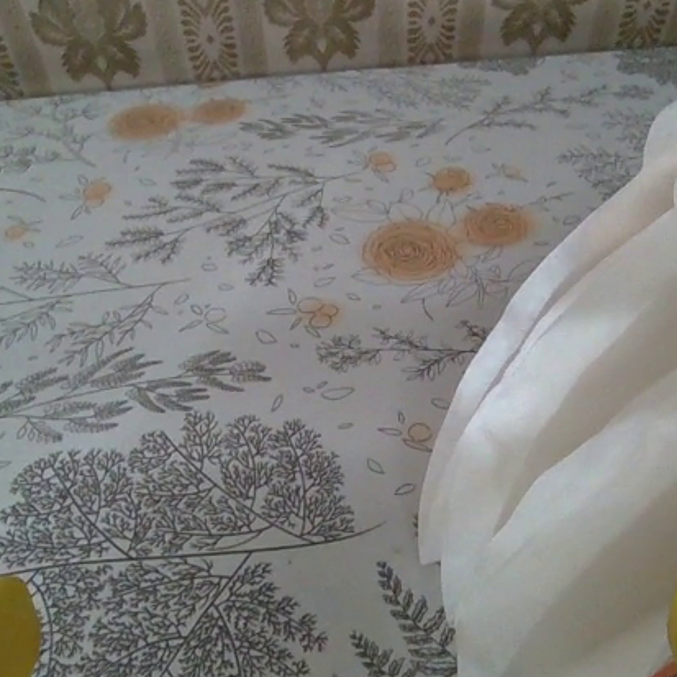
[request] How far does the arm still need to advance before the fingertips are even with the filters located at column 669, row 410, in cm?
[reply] 3 cm
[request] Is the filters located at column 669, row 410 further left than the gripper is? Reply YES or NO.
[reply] NO
